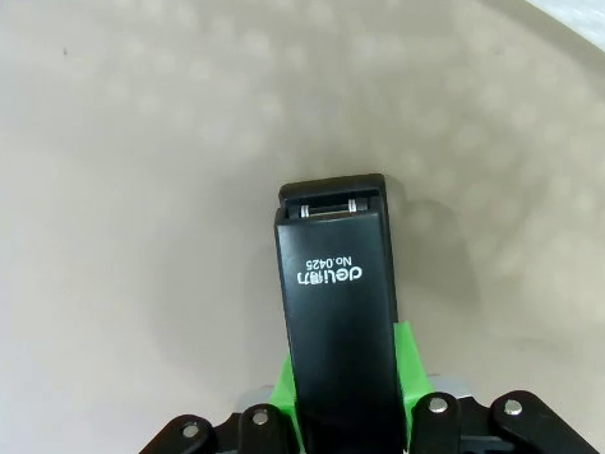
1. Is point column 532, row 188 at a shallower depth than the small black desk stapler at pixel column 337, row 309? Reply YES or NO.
NO
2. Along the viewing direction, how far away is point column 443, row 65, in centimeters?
Roughly 12.8 cm from the viewpoint.
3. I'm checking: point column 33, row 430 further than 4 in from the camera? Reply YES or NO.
YES
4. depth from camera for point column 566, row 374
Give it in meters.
I'd say 0.165 m.
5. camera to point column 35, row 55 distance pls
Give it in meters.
Around 0.139 m.
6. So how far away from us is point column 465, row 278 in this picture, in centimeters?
About 15.4 cm.
